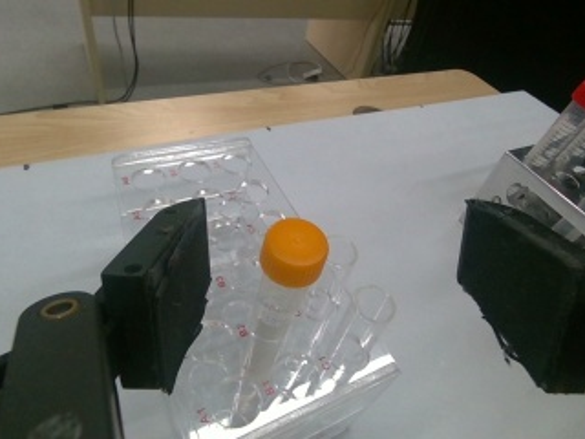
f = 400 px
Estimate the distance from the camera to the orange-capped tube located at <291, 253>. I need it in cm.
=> The depth of the orange-capped tube located at <291, 253> is 12.1 cm.
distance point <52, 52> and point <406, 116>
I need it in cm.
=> Taking depth into account, point <52, 52> and point <406, 116> are 186.1 cm apart.
